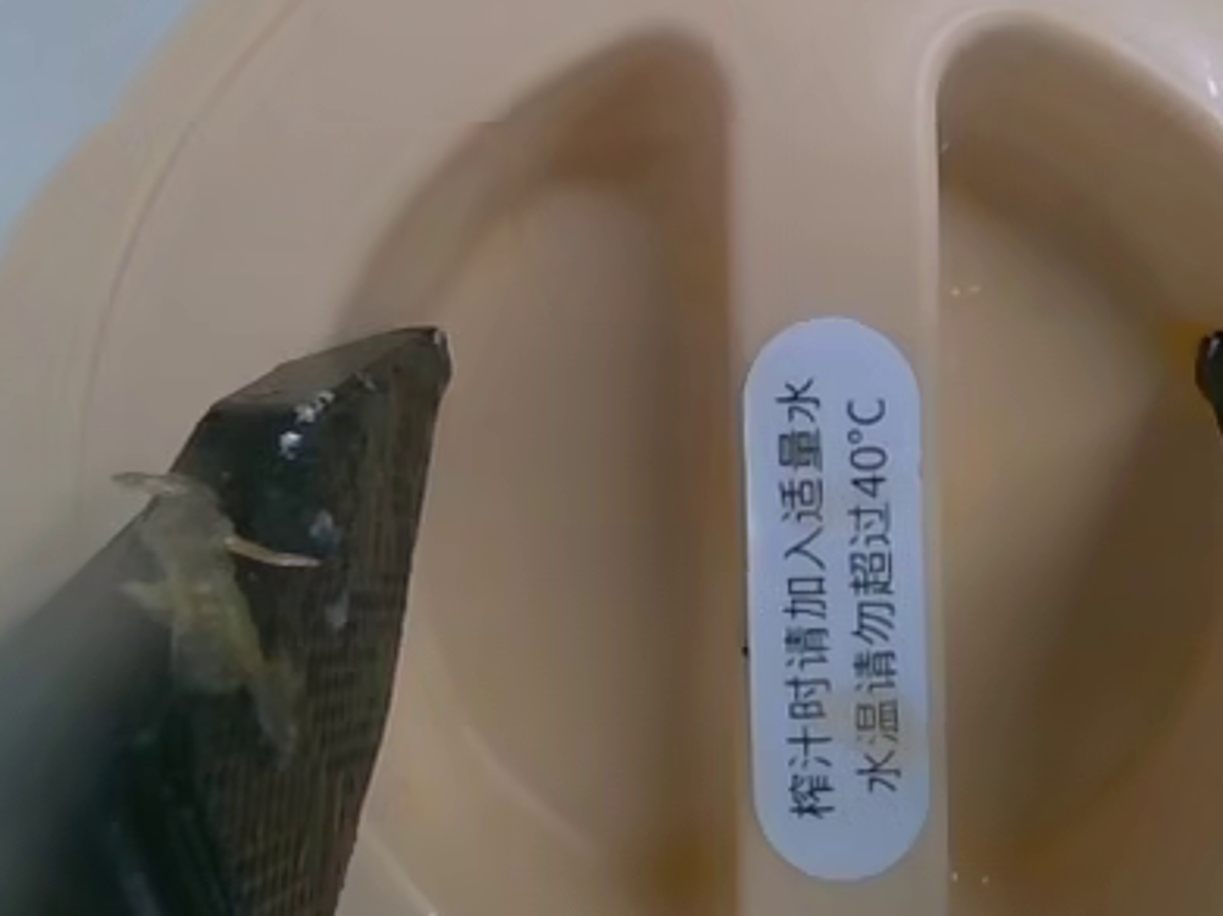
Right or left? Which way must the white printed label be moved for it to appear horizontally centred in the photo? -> Left
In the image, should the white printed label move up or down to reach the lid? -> Up
